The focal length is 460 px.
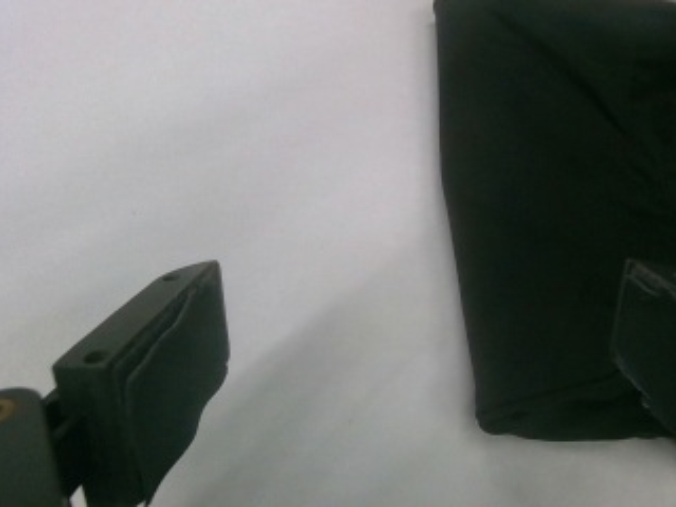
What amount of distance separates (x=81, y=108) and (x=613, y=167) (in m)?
0.22

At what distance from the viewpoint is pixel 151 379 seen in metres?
0.07

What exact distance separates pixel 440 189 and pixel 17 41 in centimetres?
17.3

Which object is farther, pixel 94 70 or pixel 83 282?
pixel 94 70

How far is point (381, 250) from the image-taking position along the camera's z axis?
16.2cm

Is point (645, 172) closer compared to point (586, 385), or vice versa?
point (586, 385)

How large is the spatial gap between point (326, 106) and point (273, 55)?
0.04 metres

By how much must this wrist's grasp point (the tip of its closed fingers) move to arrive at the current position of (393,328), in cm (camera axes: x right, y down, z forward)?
(0.0, 1.7, 3.7)

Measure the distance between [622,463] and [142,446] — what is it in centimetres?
14.2

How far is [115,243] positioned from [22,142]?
0.172ft

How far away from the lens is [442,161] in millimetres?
181

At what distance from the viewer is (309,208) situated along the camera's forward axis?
0.546 feet

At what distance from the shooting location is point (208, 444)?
0.422 ft

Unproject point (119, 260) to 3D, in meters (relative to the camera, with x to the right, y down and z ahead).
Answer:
(-0.069, 0.002, 0.150)

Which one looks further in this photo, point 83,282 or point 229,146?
point 229,146

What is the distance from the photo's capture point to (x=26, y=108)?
6.77 inches

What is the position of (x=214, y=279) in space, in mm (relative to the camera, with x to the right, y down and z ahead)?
(-24, 5, 91)

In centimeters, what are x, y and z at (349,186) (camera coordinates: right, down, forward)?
(0.5, -2.5, 17.2)

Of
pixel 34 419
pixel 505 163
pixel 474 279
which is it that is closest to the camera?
pixel 34 419

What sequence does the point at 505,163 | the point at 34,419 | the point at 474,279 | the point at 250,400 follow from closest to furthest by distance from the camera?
the point at 34,419 < the point at 250,400 < the point at 474,279 < the point at 505,163

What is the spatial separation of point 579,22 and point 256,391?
0.24 meters

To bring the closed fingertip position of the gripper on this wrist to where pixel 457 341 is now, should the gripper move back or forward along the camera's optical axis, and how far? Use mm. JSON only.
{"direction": "forward", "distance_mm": 37}

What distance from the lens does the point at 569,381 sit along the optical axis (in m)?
0.14

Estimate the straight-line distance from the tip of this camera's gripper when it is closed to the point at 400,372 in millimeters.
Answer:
43

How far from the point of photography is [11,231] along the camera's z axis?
0.15m

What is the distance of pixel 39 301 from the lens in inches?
5.58

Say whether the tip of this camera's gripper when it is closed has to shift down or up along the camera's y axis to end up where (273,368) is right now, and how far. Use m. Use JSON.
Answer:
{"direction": "down", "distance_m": 0.027}
